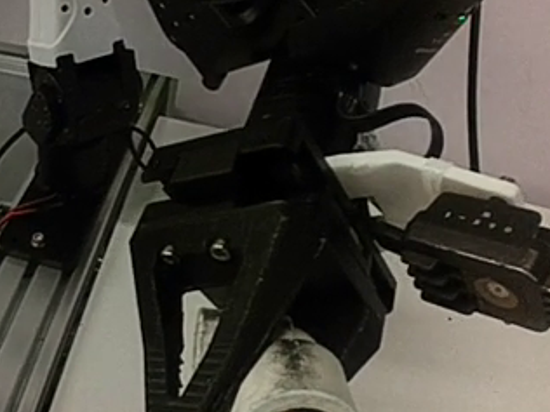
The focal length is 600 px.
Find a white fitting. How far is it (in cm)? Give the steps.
Pixel: (298, 374)
Opposite edges: (232, 409), (349, 387)
Size in pixels = √((349 − 232)² + (409 − 387)²) = 119 px
Real size ≈ 3.3 cm
Distance from the camera = focal length × real size ÷ size in pixels = 600 × 3.3 ÷ 119 = 16.6 cm
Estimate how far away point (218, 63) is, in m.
0.27
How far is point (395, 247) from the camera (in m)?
0.19
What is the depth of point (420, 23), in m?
0.21
